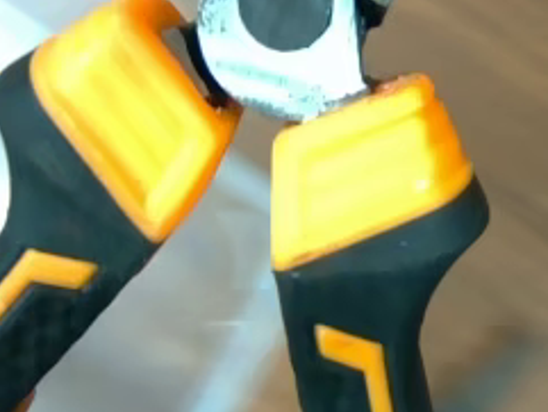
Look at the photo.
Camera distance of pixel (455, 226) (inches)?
2.5 in
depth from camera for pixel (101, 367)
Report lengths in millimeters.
364 mm
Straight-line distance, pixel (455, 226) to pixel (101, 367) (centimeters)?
32.3 cm
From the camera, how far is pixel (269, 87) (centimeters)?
6.7 cm
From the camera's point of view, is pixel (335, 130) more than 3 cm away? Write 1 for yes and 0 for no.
1
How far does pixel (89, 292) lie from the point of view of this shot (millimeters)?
71 mm
